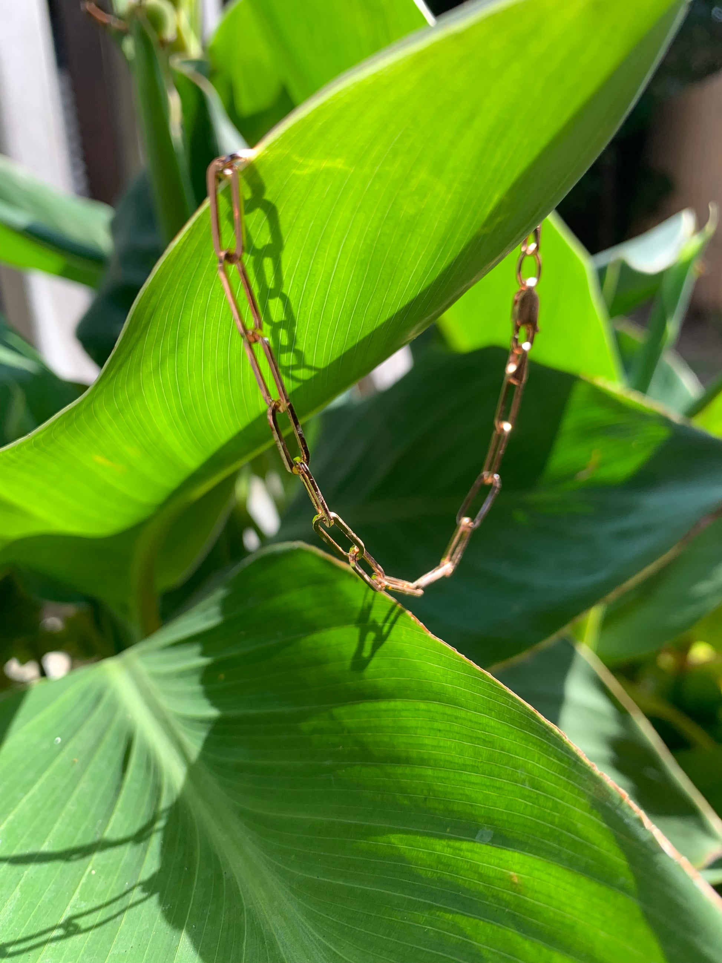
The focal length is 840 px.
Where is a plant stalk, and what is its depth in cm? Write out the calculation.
Location: (160, 134)
Edges: (137, 13), (175, 234)
Size in the image = √((175 - 137)² + (234 - 13)²) = 224 px
Actual size ≈ 4.8 cm
Distance = focal length · actual size / size in the image = 840 · 4.8 / 224 = 18.0 cm
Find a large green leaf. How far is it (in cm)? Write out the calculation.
Location: (560, 309)
Edges: (458, 300), (609, 319)
Size in the image = √((609 - 458)² + (319 - 300)²) = 152 px
Actual size ≈ 3.3 cm
Distance = focal length · actual size / size in the image = 840 · 3.3 / 152 = 18.2 cm
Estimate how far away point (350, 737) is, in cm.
11.5
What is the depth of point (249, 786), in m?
0.121
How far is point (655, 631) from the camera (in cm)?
19.4
